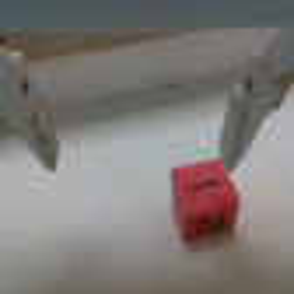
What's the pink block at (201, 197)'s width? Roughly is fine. Best guess: 0.04 meters.
